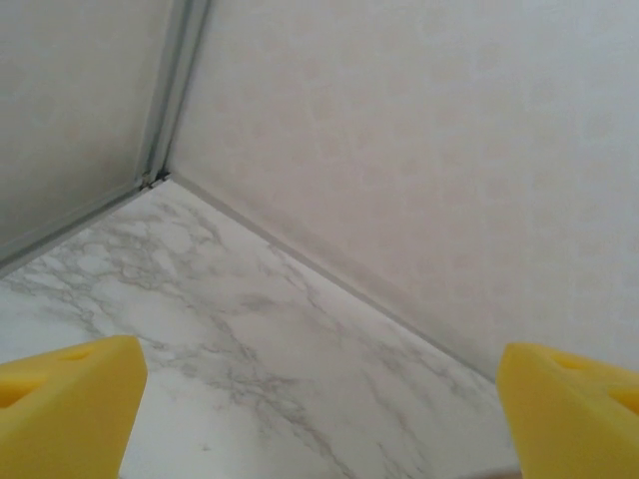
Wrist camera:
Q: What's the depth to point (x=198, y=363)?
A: 0.383 m or so.
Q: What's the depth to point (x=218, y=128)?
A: 0.539 m or so.
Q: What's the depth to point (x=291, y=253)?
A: 0.567 m or so.
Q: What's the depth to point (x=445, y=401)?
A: 0.493 m or so.
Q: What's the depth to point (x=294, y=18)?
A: 0.431 m or so.
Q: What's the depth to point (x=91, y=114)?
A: 0.420 m or so.
